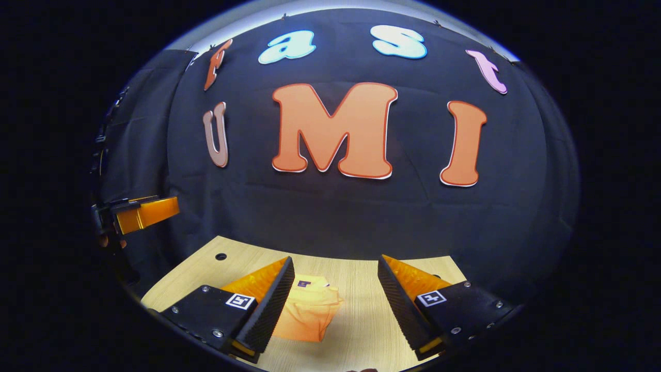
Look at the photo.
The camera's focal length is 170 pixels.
(1) Tell me: the worktop at x=361, y=310 or the point at x=458, y=259, which is nearer the camera?
Solution: worktop at x=361, y=310
(2) depth check: the shirt at x=310, y=312 vs the point at x=262, y=99, which is farther
Solution: point at x=262, y=99
(3) How far is the point at x=427, y=99 from where the picture was taken in metres? Digits only.
Solution: 0.345
(4) Of the two, the point at x=400, y=275 and the point at x=411, y=77, which one is farther back?
Solution: point at x=411, y=77
